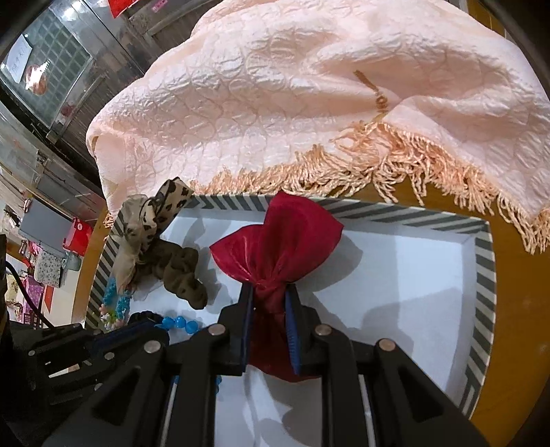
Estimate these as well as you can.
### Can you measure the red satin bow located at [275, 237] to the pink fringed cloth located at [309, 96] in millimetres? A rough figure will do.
136

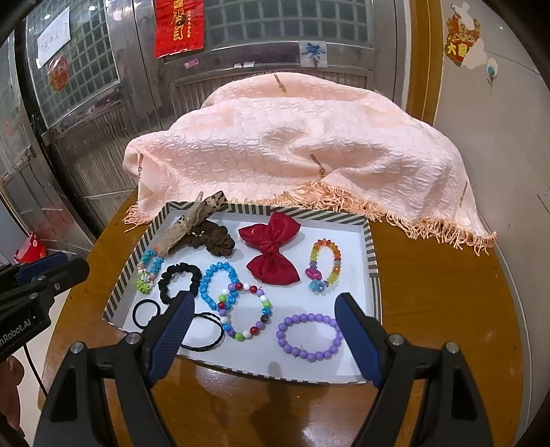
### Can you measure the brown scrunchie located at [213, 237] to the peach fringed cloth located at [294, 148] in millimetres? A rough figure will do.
229

